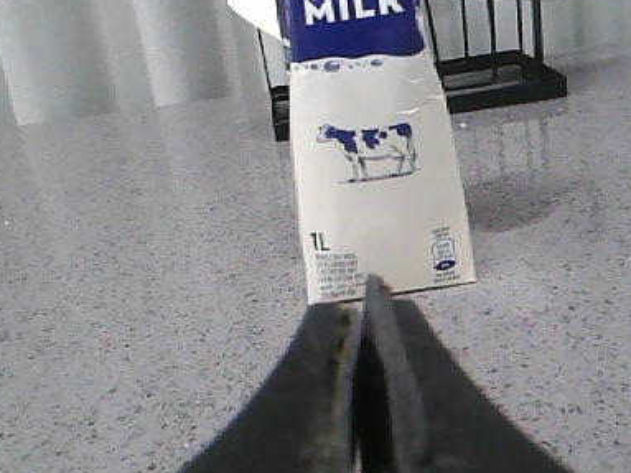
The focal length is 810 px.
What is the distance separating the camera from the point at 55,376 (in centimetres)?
33.8

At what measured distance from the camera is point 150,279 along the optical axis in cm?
41.2

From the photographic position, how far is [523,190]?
44.8 cm

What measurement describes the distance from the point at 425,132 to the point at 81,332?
0.176 metres

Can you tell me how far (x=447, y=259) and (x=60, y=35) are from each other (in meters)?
0.528

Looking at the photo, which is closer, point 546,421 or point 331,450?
point 331,450

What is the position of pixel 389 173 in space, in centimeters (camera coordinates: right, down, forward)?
(3.0, -2.5, 32.5)

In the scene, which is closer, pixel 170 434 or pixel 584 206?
pixel 170 434

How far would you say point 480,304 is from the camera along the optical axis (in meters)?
0.339

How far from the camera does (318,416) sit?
8.0 centimetres

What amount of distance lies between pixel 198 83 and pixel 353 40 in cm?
49.4

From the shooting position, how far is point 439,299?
34.8cm

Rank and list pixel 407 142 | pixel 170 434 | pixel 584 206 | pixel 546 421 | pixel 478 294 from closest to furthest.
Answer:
pixel 546 421
pixel 170 434
pixel 407 142
pixel 478 294
pixel 584 206

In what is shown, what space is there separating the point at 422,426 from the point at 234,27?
71.7 cm

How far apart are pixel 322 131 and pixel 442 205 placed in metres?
0.062

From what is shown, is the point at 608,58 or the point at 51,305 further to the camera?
the point at 608,58

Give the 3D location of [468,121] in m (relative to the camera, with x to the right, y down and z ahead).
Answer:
(0.113, -0.085, 0.589)

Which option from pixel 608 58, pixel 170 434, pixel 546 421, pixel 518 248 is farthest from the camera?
pixel 608 58

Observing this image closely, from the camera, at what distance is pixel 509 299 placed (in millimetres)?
340

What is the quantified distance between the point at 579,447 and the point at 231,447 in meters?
0.203

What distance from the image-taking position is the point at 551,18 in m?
0.756

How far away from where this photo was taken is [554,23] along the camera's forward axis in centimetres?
75.8

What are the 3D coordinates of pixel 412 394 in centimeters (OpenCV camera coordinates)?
(1.0, 1.6, 8.3)
